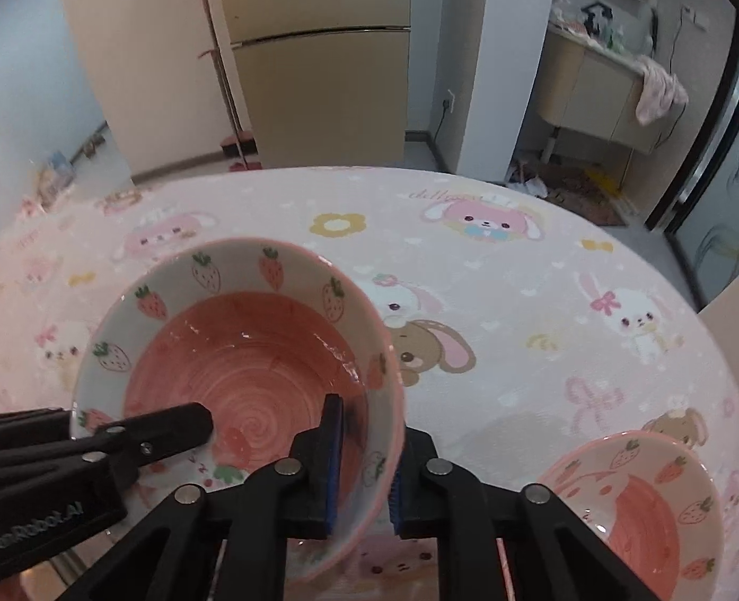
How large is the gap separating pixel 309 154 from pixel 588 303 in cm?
107.8

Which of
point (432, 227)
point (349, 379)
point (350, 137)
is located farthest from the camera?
point (350, 137)

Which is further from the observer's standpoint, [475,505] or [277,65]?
[277,65]

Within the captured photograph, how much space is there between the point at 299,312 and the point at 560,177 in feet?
6.11

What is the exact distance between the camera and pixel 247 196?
0.23m

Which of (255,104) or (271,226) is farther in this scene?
(255,104)

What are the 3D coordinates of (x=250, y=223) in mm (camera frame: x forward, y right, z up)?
(209, -81, 54)

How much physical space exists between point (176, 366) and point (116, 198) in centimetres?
24.1

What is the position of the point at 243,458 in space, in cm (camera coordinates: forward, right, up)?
(12.6, -5.6, -7.0)

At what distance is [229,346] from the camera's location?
14.2 centimetres

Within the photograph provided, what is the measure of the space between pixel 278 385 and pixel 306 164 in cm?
110.5

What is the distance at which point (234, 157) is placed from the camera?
1.36 meters

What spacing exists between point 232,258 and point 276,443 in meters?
0.08

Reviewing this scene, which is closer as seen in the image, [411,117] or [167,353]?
[167,353]

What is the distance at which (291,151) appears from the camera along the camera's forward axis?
3.412ft

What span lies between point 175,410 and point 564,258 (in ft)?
0.80

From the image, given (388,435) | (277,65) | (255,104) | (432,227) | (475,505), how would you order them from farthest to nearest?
(255,104)
(277,65)
(432,227)
(388,435)
(475,505)

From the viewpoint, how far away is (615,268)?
0.639 feet

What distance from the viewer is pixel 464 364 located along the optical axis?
15.6cm

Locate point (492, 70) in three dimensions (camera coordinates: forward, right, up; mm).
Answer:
(860, 429, 800)

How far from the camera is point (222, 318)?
13.8 cm

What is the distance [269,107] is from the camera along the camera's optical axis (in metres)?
0.88

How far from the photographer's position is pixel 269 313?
0.14 meters
